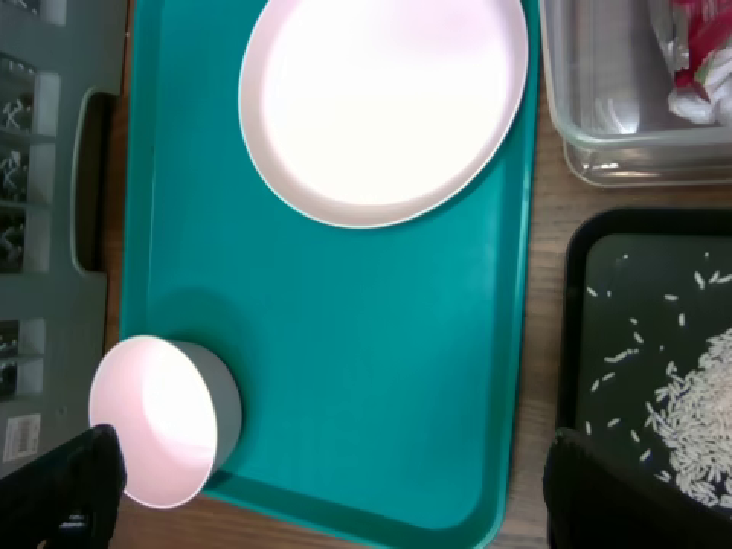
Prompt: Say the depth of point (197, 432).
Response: About 37.4 cm from the camera.

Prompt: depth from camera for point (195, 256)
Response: Point (195, 256) sits about 37.8 cm away.

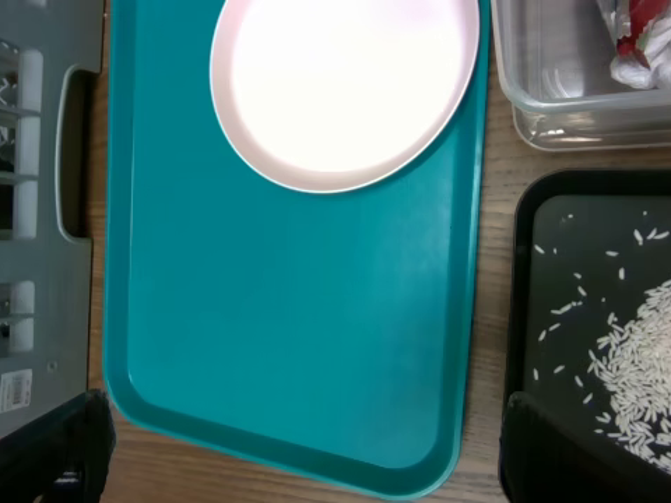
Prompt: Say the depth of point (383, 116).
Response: About 30.1 cm from the camera.

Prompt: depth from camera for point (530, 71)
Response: Point (530, 71) sits about 27.3 cm away.

